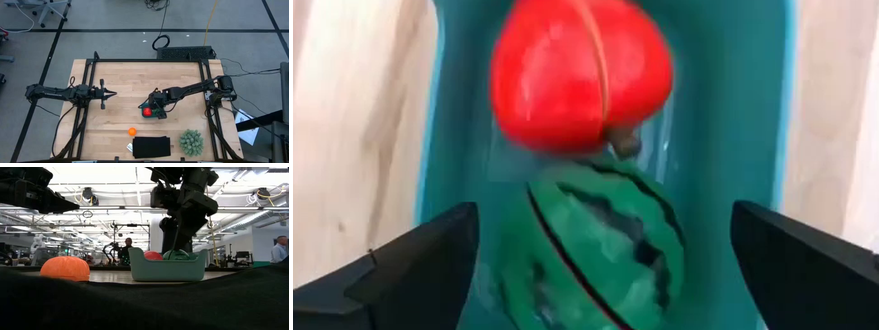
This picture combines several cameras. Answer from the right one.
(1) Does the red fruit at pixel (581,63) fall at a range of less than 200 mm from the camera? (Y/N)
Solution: Y
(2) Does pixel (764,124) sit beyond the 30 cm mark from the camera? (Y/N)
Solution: N
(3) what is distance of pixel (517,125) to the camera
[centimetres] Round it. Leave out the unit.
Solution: 12
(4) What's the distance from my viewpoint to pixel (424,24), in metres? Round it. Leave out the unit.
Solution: 0.16
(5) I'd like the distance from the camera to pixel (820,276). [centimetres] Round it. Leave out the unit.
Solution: 8
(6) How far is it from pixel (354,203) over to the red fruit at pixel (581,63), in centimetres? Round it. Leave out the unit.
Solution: 11
